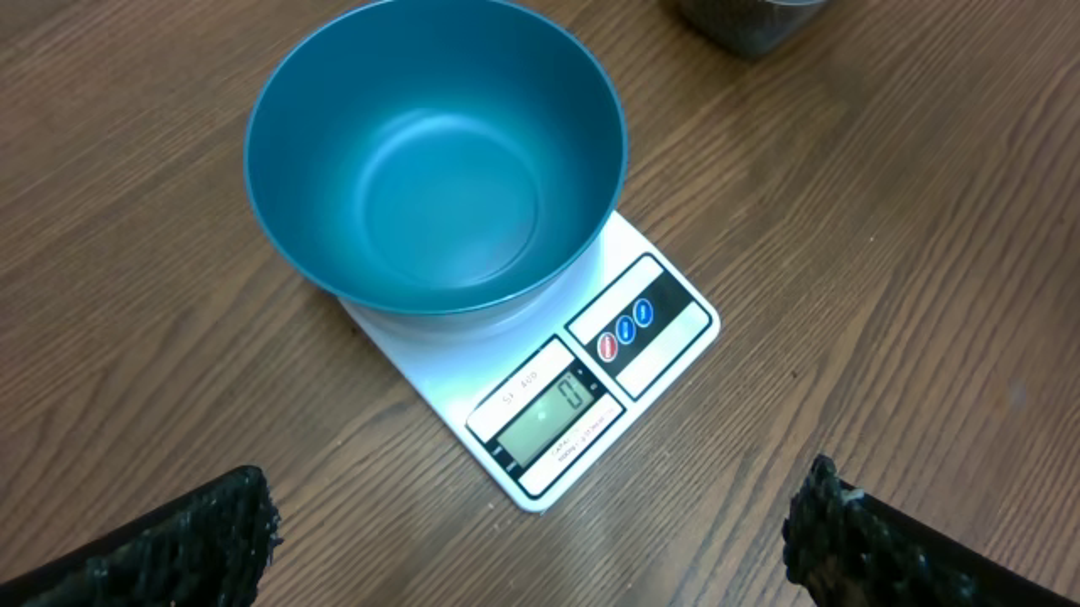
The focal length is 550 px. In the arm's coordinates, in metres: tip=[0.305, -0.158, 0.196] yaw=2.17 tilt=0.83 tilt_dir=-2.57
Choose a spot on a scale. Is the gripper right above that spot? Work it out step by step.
Scale: at (650, 321)
Going straight down, the gripper lands at: (526, 510)
Error right in the picture ≈ 0.068 m
Error up in the picture ≈ 0.099 m
Picture right, in the arm's axes = (cos(yaw), sin(yaw)) = (cos(2.17), sin(2.17)) = (-0.564, 0.826)
Picture up, in the arm's axes = (-sin(yaw), cos(yaw)) = (-0.826, -0.564)
Move = error right * picture right + error up * picture up = 0.068 * (-0.564, 0.826) + 0.099 * (-0.826, -0.564) = (-0.120, 0.000) m
Target = tip + move = (0.305, -0.158) + (-0.120, 0.000) = (0.185, -0.158) m
Length of the move = sqrt((-0.120)^2 + 0.000^2) = 0.120 m
Lined up (within 0.02 m)? 0.120 >= 0.02, so no
